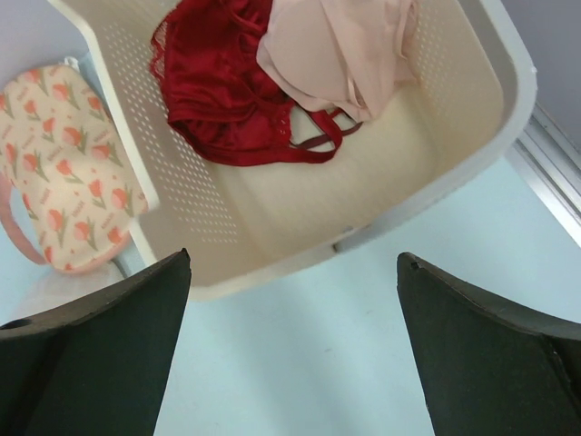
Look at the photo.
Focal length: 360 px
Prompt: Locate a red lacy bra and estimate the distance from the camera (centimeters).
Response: <222, 85>, 37.3 cm

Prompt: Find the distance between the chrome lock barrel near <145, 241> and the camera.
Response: I can't tell, because I don't see any chrome lock barrel.

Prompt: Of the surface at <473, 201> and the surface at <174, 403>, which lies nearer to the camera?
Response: The surface at <473, 201>

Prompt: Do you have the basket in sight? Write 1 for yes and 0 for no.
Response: 1

